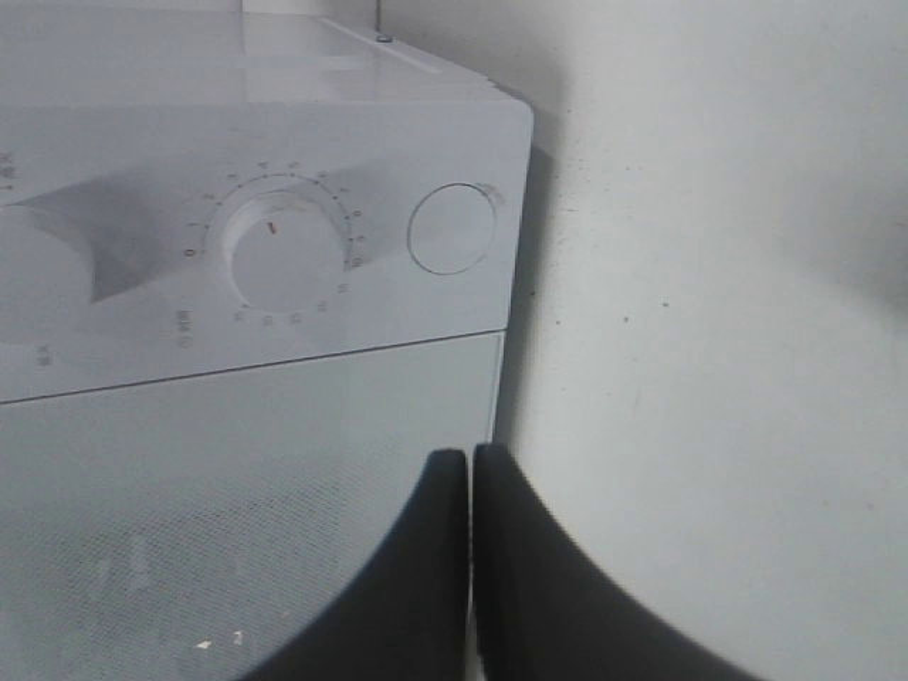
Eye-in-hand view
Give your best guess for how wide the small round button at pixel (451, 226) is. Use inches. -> 1.2 inches
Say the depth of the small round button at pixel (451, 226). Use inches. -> 9.8 inches
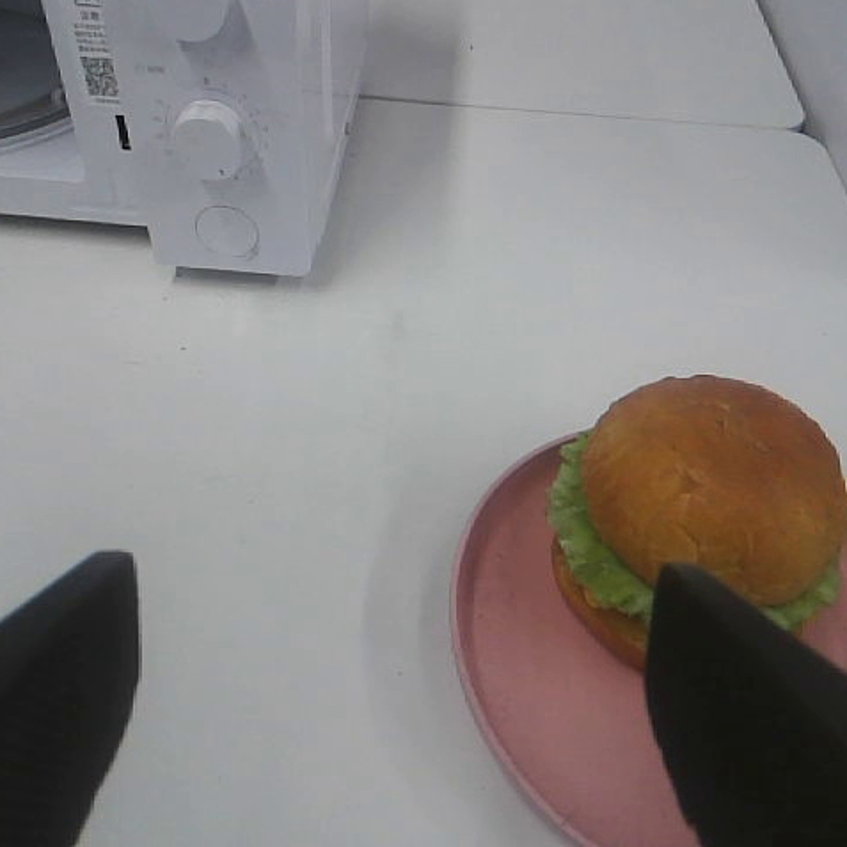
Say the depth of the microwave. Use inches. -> 17.0 inches
